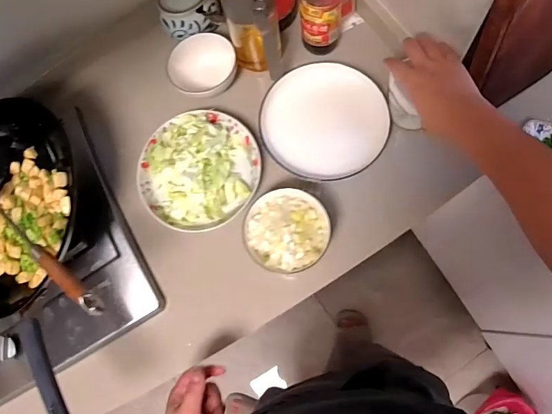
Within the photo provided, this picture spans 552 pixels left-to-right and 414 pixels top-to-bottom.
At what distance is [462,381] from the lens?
1.481 m

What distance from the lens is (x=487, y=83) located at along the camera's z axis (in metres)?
0.505

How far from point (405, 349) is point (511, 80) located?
1375 mm

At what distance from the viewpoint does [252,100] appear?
0.765m

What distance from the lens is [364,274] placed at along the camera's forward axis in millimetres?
1605

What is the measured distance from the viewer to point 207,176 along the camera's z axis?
62.3cm

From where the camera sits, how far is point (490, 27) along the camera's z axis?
421 mm

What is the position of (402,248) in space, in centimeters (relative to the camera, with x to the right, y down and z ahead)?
(44.7, 15.4, 147.4)

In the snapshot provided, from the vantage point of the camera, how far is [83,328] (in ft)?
2.029

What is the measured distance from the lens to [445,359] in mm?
1542

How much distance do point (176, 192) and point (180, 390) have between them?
0.283 meters

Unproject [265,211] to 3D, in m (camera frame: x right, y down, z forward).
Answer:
(-0.014, 0.006, 0.596)

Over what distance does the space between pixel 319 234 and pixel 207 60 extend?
1.103 ft

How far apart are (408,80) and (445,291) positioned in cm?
112.0

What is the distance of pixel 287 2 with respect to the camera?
654mm

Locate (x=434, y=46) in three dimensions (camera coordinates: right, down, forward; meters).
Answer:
(0.200, -0.205, 0.492)
